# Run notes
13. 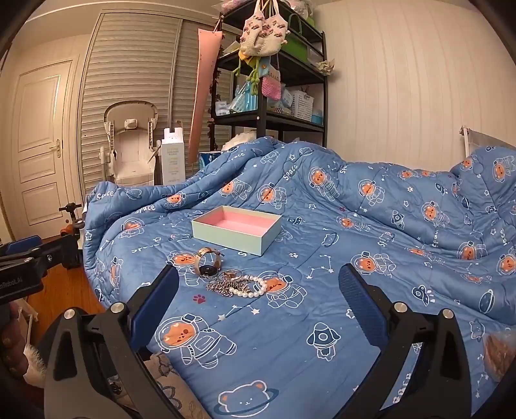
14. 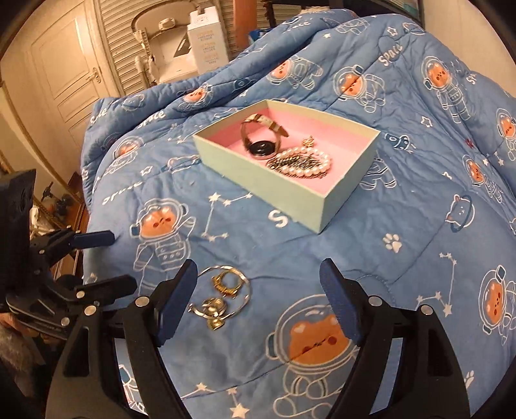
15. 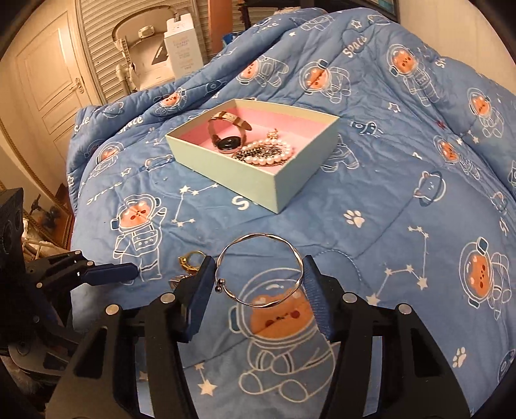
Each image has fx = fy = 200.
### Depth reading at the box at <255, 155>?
10.1 inches

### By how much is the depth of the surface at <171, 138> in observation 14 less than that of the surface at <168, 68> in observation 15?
27.3 inches

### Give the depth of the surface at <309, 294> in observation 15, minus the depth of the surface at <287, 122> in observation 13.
-40.9 inches

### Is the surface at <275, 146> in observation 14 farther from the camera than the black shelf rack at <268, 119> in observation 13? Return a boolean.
False

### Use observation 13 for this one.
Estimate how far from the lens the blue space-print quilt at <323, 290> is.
13.0 inches

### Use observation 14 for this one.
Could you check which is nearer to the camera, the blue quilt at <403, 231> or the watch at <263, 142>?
The blue quilt

